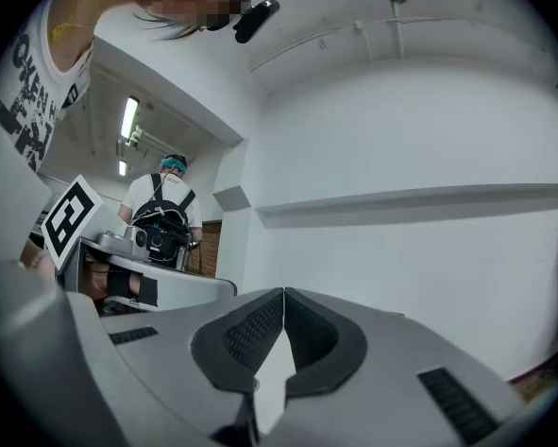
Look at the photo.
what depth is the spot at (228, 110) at 1.208 meters
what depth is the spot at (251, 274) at 1.183 meters
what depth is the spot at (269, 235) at 1.324 meters
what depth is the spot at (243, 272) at 1.138 meters
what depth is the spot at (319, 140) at 1.068 meters
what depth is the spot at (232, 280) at 1.183 meters
